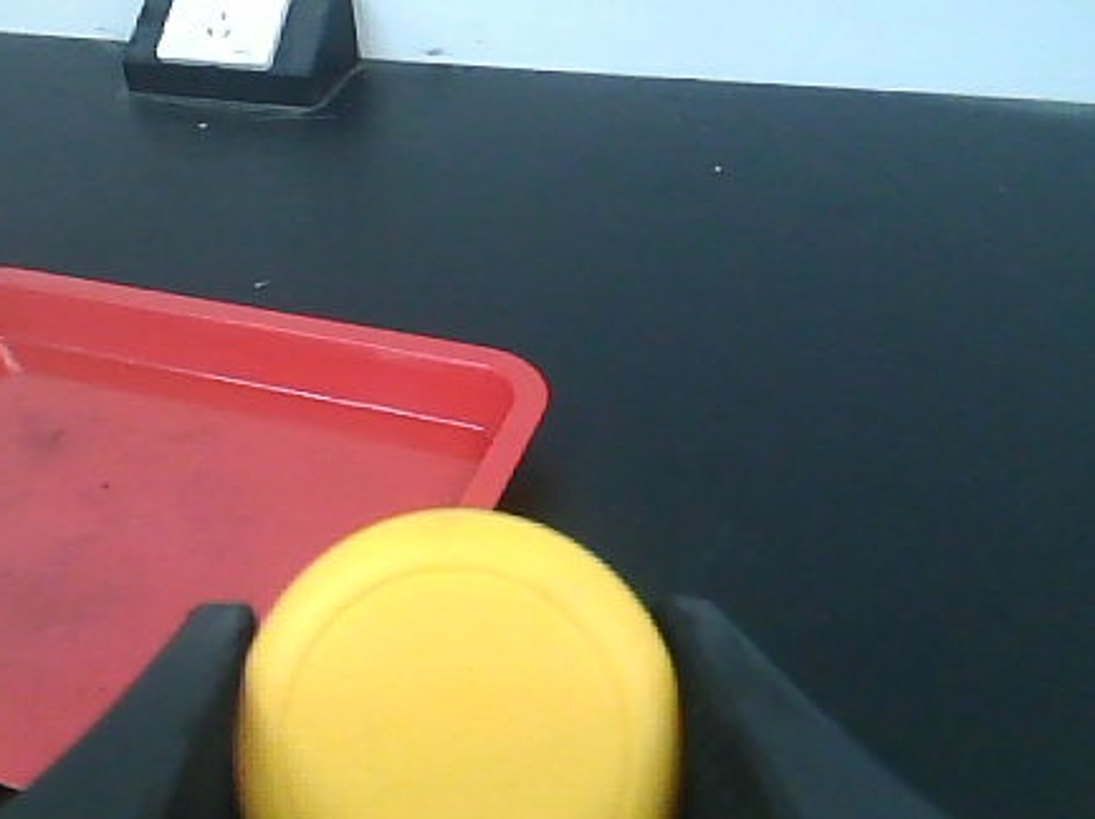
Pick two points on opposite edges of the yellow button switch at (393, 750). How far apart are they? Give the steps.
True size: about 3.5 cm
Edges: (238, 750), (676, 750)
Size in the image = 676 - 238 = 438 px
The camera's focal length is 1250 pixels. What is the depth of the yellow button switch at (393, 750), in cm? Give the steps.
Distance from the camera = focal length * true size / size in the image = 1250 * 3.5 / 438 = 10.0 cm
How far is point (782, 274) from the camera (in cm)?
65.9
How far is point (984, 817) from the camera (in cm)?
39.8
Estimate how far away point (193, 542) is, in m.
0.516
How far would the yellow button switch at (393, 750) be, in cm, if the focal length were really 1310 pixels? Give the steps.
Distance from the camera = focal length * true size / size in the image = 1310 * 3.5 / 438 = 10.5 cm
